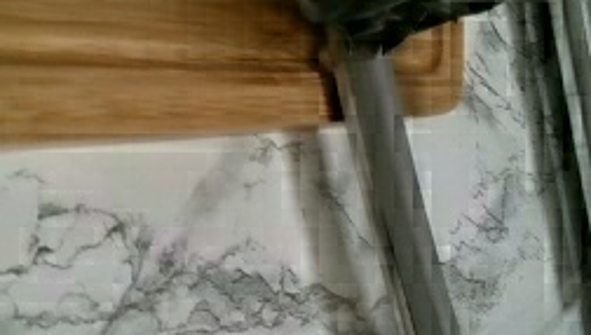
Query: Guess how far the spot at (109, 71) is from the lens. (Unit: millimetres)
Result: Approximately 151 mm.
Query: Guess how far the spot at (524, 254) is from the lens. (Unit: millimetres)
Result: Approximately 340 mm.
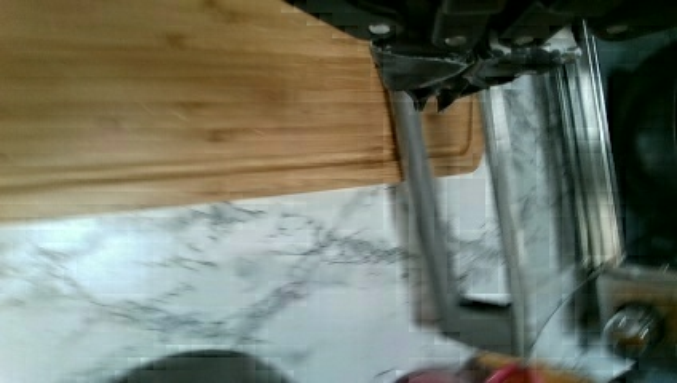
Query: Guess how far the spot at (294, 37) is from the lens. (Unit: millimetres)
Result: Approximately 298 mm.
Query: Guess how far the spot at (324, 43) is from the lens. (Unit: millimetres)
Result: Approximately 309 mm.
